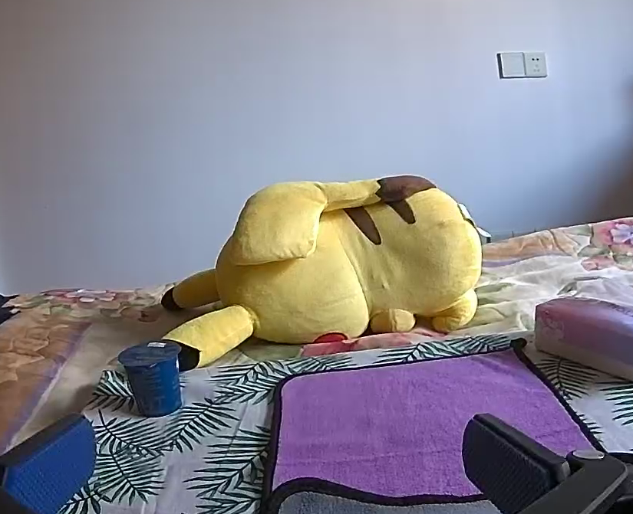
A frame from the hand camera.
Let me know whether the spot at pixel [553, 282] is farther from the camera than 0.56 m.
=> Yes.
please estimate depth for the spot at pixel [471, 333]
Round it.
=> Around 0.78 m.
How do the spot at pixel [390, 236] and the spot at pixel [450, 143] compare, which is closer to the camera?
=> The spot at pixel [390, 236].
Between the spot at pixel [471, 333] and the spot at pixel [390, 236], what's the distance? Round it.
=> Around 0.18 m.
